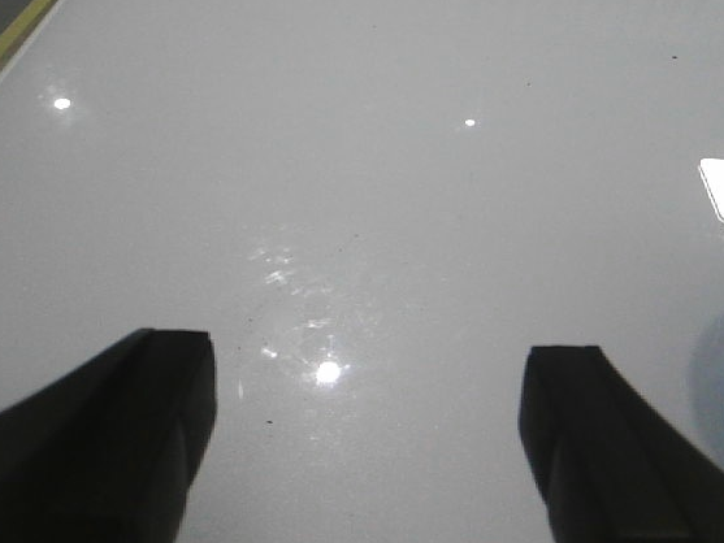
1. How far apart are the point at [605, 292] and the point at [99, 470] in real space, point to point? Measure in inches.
15.8 inches.
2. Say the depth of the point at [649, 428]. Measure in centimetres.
8.7 centimetres.
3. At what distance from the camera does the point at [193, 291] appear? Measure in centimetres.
42.2 centimetres.
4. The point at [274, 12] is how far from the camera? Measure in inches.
26.0 inches.
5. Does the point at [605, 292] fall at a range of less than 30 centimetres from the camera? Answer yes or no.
No.
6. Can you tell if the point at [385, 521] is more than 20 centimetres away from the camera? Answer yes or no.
Yes.
